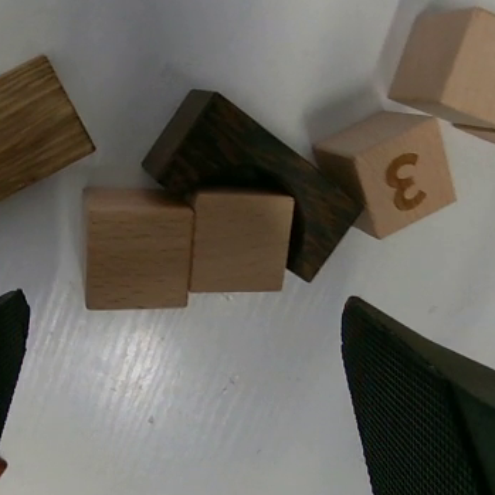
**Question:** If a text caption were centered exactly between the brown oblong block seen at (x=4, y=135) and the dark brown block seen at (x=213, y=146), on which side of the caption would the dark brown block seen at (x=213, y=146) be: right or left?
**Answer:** Right.

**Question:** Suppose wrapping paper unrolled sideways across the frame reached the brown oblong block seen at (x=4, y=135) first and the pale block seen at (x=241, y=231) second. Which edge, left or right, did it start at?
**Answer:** Left.

